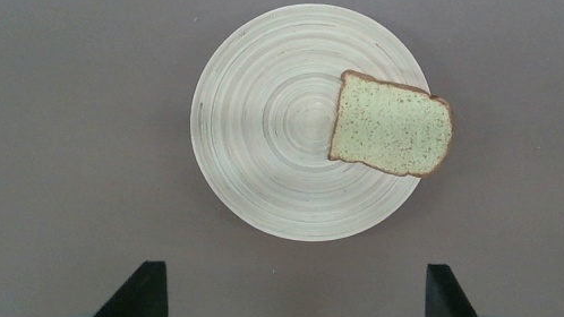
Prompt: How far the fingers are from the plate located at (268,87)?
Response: ~0.403 m

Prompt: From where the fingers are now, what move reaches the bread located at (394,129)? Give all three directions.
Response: right 0.092 m, up 0.003 m, forward 0.364 m

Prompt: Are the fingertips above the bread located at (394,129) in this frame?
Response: no

